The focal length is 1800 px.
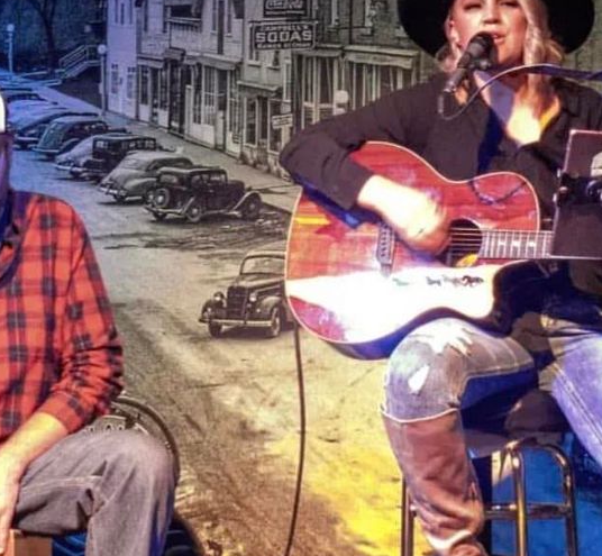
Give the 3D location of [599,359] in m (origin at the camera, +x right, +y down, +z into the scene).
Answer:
(0.68, 0.19, 4.13)

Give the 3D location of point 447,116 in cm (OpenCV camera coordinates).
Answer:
(35, -38, 429)

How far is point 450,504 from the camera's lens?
3994mm

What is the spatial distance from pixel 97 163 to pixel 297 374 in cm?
90

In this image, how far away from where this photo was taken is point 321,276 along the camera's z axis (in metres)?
4.44

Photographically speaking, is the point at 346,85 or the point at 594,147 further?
the point at 346,85

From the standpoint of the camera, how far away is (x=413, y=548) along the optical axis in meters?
4.65

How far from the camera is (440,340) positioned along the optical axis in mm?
4062

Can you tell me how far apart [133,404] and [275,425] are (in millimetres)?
427

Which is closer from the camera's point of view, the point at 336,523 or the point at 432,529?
the point at 432,529

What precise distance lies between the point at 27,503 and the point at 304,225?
101 cm

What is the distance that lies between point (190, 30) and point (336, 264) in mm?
1385

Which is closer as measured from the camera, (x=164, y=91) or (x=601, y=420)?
(x=601, y=420)

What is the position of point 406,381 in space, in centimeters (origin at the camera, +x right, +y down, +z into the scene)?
(23, 23, 399)

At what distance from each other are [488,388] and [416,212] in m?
0.46

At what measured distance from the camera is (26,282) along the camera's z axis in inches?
170

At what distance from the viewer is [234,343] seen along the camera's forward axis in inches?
206

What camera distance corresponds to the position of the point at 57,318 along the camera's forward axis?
434 cm

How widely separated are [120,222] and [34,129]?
1.35 ft

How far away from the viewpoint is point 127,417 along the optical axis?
5250 millimetres

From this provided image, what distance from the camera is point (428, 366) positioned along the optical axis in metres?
3.99
